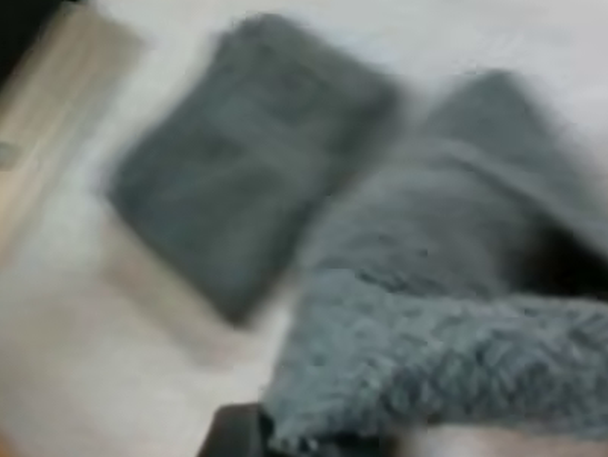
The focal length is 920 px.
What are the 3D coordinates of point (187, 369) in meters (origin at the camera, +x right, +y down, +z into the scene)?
(-0.064, 0.078, 0.504)

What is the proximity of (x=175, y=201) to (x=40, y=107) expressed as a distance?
0.642 feet

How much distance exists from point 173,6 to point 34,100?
13.6 centimetres

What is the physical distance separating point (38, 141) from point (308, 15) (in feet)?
0.769

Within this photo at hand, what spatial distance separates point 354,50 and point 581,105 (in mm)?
126

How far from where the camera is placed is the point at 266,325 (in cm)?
48.2

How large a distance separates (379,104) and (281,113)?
55 millimetres

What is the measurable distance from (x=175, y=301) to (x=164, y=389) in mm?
50

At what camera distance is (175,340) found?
1.689 ft

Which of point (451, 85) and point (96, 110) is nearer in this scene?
point (451, 85)

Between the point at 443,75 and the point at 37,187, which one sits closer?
the point at 443,75

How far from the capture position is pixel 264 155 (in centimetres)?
48.4

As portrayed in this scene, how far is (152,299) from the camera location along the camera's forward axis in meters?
0.534

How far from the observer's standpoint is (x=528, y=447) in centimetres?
39.0

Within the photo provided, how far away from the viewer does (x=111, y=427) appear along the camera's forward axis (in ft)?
1.705

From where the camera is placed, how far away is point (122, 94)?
610 mm

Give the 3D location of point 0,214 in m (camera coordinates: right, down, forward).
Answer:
(-0.212, -0.010, 0.636)

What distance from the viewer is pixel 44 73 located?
65.8 centimetres

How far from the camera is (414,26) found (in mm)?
468

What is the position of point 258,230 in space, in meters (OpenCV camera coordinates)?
(-0.023, 0.001, 0.472)
